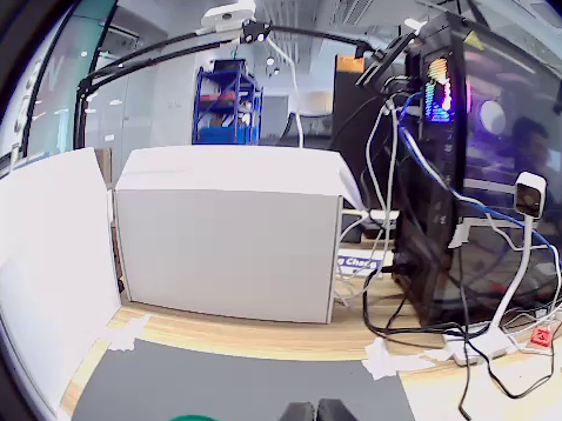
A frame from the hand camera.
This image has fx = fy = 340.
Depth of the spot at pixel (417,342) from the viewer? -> The spot at pixel (417,342) sits about 40.0 centimeters away.
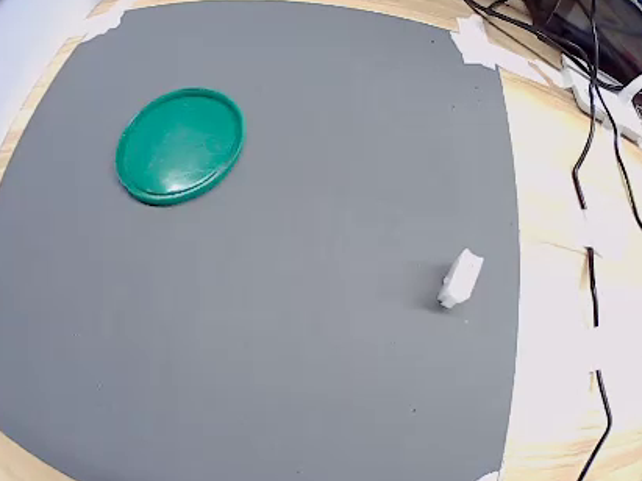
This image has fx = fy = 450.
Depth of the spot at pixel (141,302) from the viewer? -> The spot at pixel (141,302) sits about 22.2 centimeters away.
